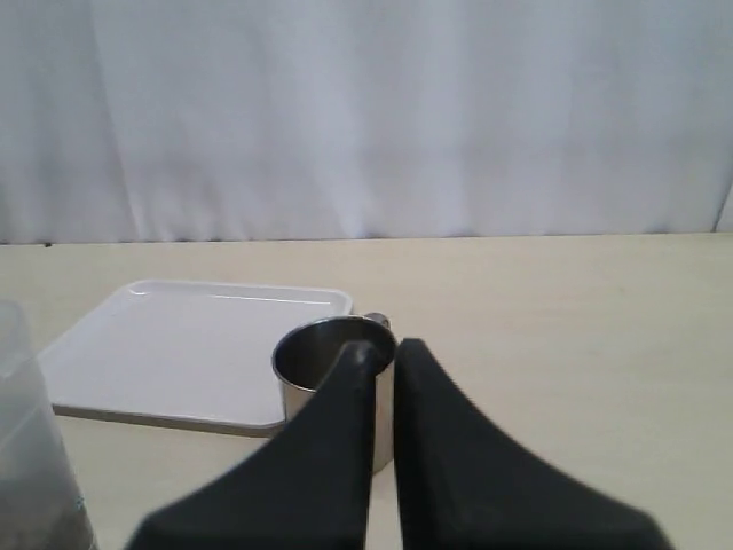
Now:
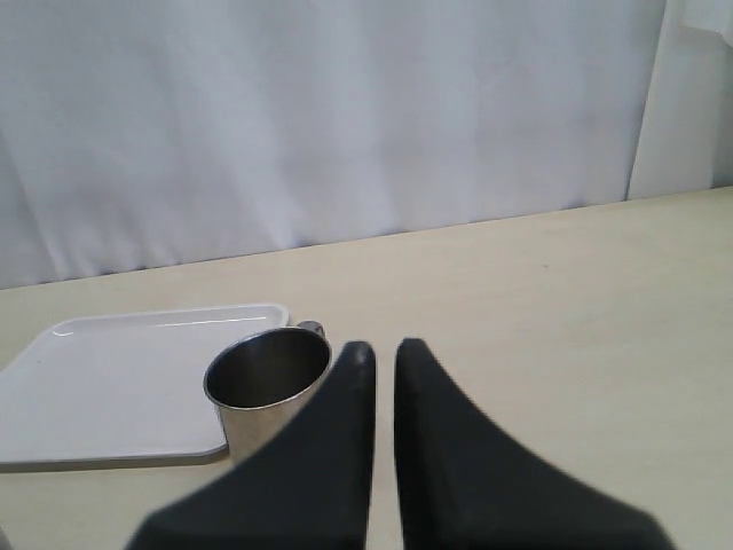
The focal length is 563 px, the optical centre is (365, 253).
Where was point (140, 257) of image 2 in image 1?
[215, 229]
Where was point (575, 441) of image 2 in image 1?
[639, 475]
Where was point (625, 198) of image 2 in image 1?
[714, 230]
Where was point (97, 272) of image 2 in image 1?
[174, 238]
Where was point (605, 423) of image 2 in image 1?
[673, 461]
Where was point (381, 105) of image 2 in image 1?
[470, 106]
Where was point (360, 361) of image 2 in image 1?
on the gripper
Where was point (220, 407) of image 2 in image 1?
[285, 384]
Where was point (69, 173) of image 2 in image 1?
[160, 141]
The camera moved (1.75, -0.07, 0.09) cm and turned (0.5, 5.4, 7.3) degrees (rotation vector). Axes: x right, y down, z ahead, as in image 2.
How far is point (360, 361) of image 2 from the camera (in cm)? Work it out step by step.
Same point in image 1: it moves with the camera, so can't triangulate
Depth ≈ 10.4 cm
